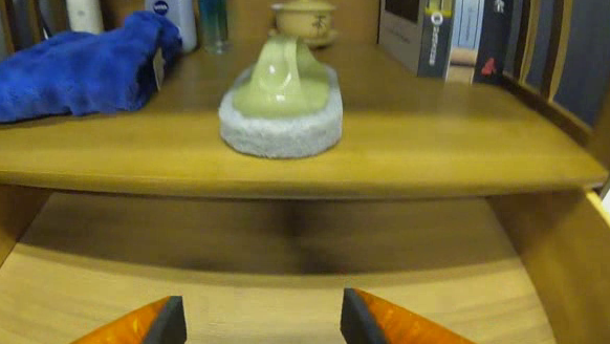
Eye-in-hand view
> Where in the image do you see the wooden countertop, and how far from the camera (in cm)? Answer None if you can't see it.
column 419, row 153, 20.5 cm
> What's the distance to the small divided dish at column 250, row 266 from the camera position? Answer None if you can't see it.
None
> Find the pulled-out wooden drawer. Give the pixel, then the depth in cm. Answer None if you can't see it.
column 261, row 279, 26.5 cm
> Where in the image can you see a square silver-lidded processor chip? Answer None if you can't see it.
None
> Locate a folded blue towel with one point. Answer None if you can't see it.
column 72, row 68
